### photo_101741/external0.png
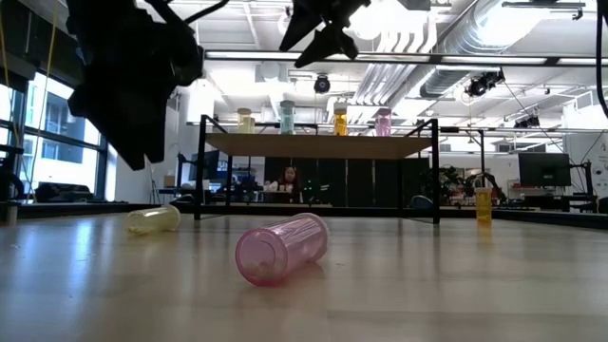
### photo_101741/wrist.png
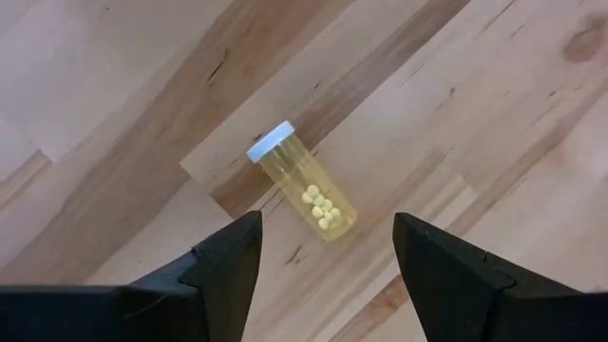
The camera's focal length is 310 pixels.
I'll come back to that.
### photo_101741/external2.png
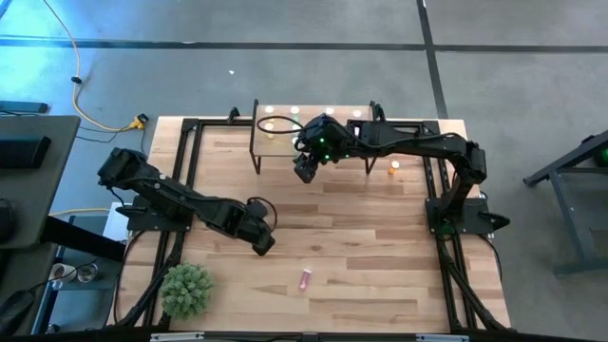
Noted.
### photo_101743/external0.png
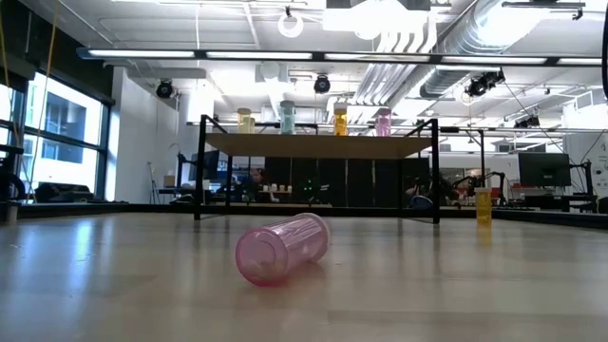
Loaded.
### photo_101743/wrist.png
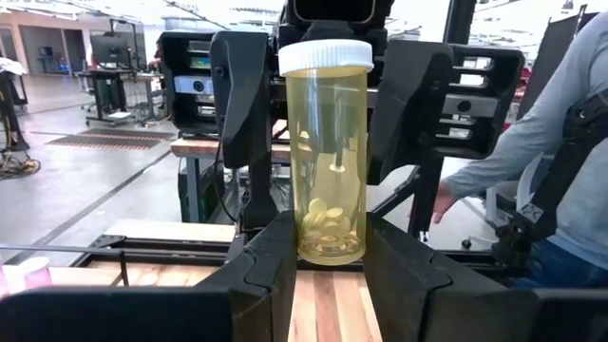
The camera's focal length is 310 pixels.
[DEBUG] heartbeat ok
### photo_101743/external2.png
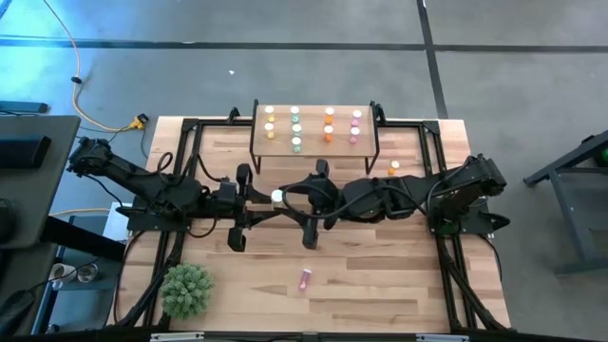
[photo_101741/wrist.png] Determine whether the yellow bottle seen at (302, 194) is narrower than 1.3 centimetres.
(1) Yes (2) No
2

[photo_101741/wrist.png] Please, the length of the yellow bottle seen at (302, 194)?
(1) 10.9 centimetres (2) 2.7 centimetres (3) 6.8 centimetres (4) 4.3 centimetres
3

